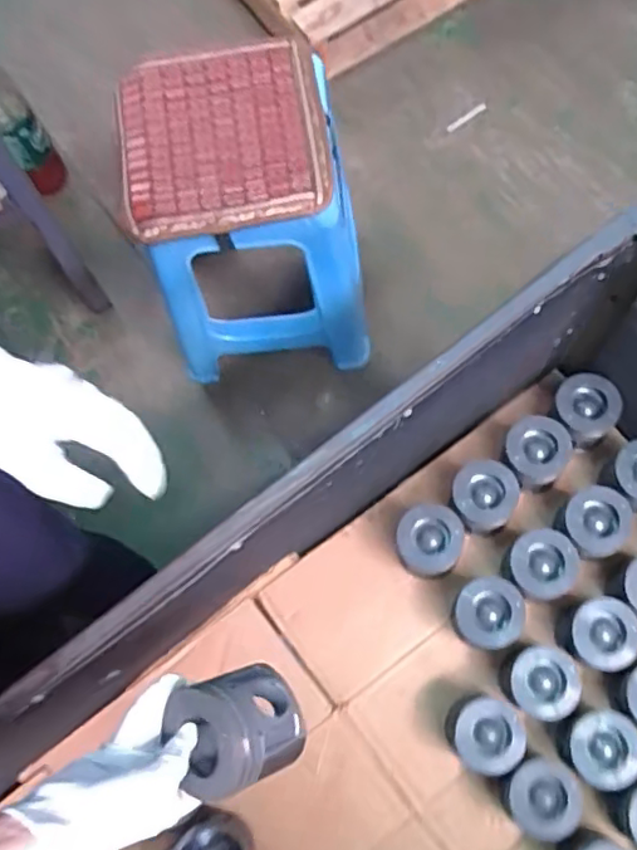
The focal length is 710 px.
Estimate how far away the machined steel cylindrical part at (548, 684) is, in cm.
88.5
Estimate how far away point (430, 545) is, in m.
0.893
